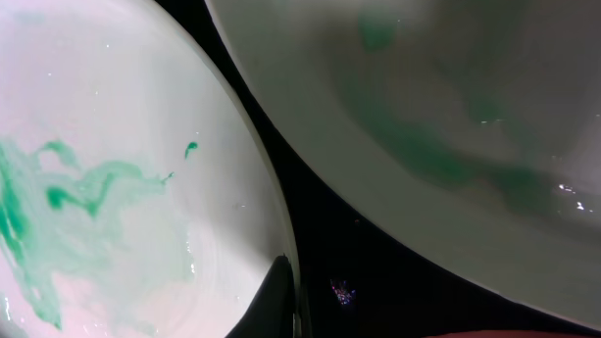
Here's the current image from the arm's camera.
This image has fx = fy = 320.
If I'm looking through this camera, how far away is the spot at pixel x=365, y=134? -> 7.8cm
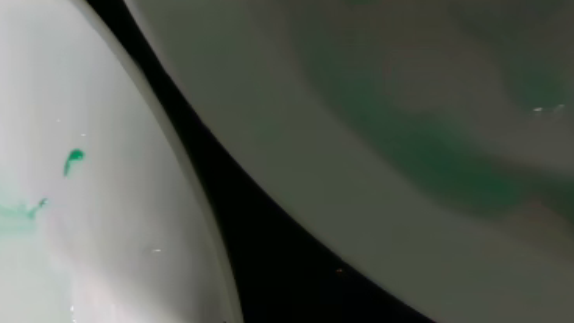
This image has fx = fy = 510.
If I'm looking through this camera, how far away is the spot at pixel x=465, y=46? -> 7.6cm
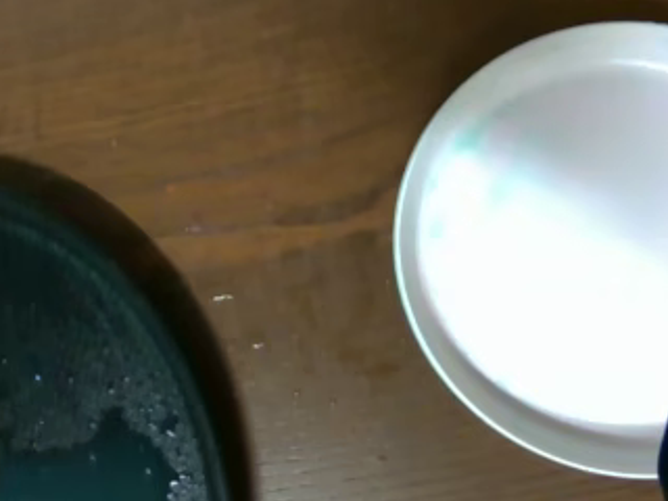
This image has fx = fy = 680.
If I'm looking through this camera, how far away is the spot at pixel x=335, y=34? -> 34.1cm
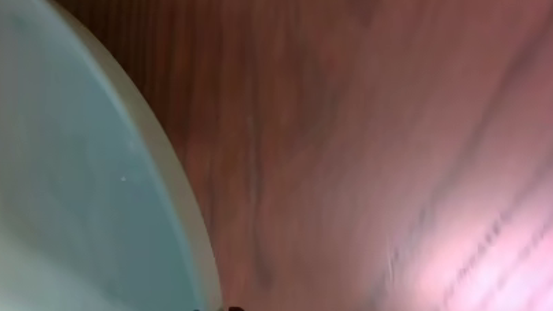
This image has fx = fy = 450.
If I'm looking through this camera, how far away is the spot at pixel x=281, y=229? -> 16.7cm
